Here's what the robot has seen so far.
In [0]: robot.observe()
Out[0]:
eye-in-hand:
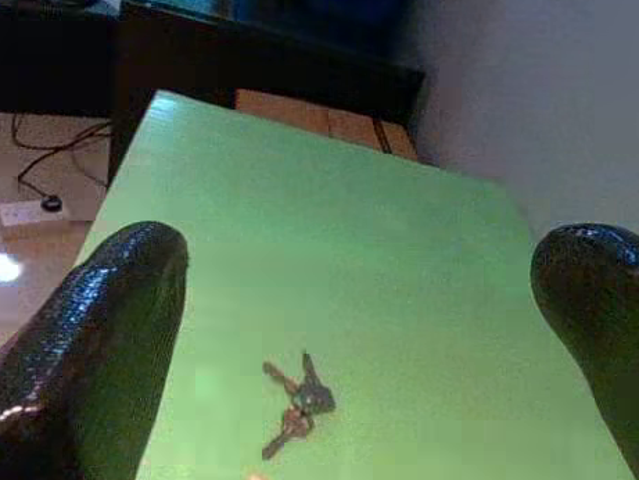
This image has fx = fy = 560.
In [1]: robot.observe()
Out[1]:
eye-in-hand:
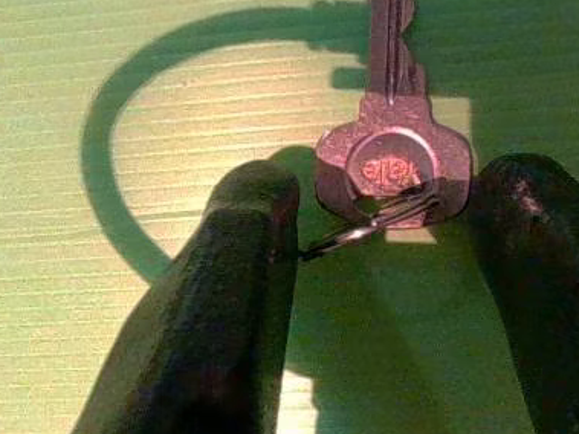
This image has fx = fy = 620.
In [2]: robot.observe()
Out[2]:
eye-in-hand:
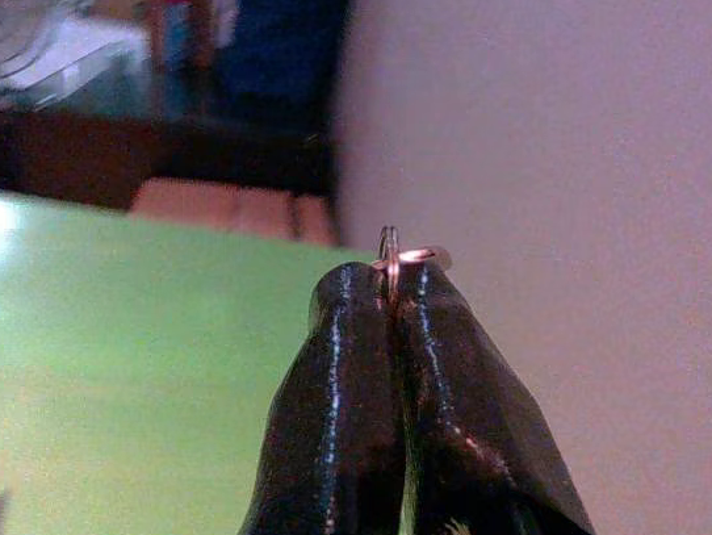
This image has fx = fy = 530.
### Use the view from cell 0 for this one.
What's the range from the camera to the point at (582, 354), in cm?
9.2

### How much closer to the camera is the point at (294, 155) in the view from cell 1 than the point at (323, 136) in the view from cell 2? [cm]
81.9

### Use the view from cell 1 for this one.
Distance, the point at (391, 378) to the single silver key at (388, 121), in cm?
4.4

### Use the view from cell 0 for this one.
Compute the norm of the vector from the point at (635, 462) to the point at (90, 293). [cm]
7.9

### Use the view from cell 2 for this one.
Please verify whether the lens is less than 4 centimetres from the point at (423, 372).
No

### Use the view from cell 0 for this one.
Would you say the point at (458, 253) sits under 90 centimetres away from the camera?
Yes

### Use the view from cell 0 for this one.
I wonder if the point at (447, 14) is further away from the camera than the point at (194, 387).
Yes

